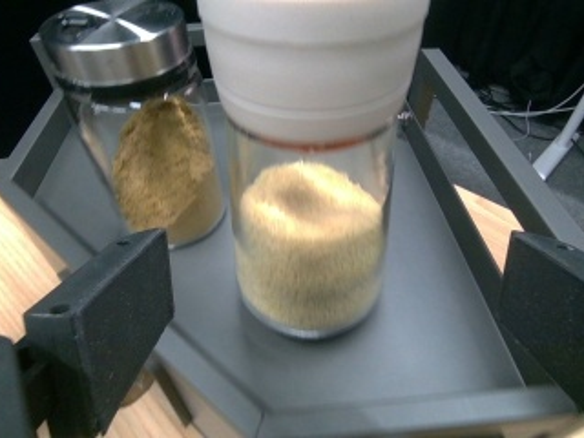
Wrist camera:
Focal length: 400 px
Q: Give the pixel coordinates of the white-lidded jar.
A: <312, 172>
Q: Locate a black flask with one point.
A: This photo doesn't show any black flask.
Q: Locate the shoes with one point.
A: The camera can't see the shoes from here.
